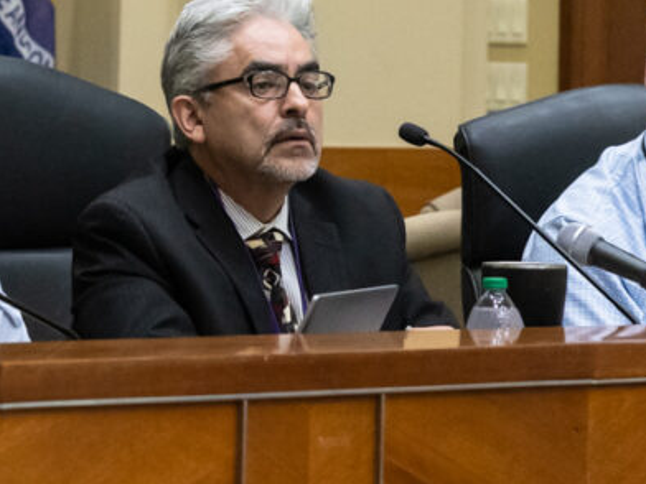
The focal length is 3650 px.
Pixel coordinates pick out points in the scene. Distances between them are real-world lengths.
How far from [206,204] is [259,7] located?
373mm

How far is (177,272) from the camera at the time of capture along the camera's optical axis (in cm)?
476

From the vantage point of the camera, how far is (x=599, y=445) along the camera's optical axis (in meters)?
3.05

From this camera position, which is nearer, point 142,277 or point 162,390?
point 162,390

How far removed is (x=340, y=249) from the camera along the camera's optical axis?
5115 millimetres

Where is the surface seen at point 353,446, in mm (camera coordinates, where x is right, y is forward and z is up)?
(24, 2863, -161)

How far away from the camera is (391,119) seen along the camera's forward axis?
28.2 ft

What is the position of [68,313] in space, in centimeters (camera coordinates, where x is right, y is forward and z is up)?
(-38, 543, -11)

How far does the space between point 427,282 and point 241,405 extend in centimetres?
462

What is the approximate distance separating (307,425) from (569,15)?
23.3ft

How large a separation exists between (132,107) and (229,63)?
2.01 feet

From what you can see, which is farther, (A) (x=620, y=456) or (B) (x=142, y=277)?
(B) (x=142, y=277)

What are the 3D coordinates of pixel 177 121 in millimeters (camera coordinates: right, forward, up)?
(-207, 5171, 172)

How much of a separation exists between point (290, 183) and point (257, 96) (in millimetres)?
130

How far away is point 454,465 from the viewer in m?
2.94

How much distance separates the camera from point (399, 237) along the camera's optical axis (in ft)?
17.3

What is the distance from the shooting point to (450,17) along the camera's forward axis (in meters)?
8.70

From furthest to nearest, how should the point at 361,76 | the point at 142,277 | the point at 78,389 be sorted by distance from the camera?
the point at 361,76 → the point at 142,277 → the point at 78,389

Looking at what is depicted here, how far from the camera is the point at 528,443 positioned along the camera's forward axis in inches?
119

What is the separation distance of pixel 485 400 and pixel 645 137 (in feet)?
8.93

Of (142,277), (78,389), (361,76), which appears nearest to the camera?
(78,389)

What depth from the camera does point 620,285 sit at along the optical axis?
5.24 m

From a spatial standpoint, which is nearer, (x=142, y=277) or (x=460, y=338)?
(x=460, y=338)
